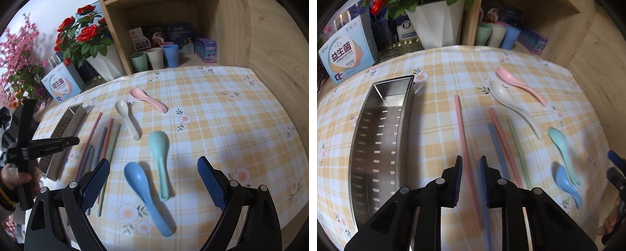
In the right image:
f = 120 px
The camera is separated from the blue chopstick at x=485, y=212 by 13 cm.
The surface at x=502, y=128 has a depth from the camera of 20 cm.
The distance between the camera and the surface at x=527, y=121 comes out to 21 cm.
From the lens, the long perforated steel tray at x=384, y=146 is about 15 cm away.
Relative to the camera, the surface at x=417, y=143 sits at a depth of 17 cm.
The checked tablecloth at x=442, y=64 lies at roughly 26 cm from the camera.
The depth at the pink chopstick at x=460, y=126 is 19 cm.
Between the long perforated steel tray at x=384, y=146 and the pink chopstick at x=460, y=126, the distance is 13 cm.
